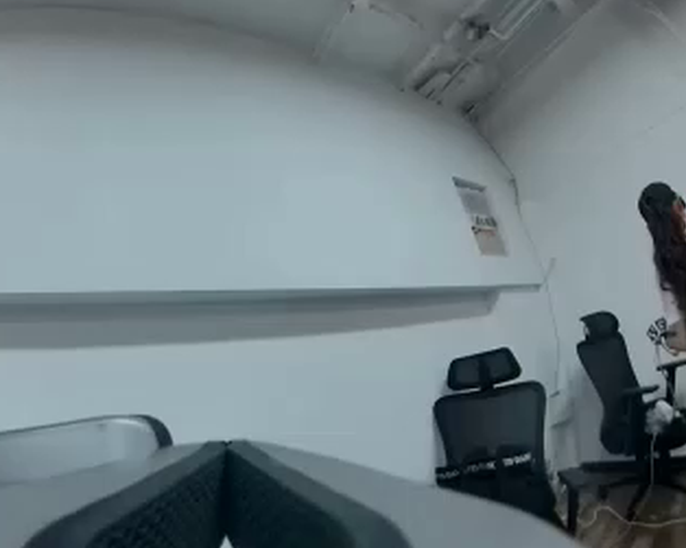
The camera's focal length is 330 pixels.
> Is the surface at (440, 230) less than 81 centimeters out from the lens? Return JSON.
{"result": false}
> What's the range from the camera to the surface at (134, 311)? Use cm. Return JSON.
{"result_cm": 95.9}
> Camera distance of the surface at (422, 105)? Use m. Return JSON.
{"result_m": 2.491}
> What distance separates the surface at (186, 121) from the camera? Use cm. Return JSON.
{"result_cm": 118.6}
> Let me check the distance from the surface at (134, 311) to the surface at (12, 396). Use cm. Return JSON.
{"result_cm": 50.8}
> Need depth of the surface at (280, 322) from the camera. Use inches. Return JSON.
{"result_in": 51.3}
